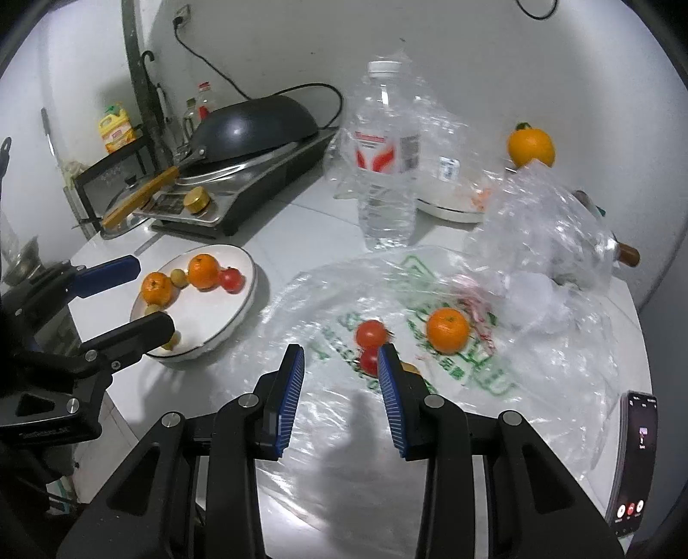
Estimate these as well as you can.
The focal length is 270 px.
How far back from the lens is the spot at (440, 177)? Somewhere near 332mm.
Estimate the true distance between the spot at (330, 380) and the spot at (290, 241). ~219mm
Between the spot at (330, 380) and the spot at (398, 289), which is at greater depth? The spot at (398, 289) is further.
what is distance of the spot at (243, 95) to the camera 623mm, roughly.
Between the spot at (243, 95) and the spot at (216, 314), how far is it? Around 714mm, point to point.
So how far away from us is the spot at (254, 439) in this picture? Somewhere near 64mm.
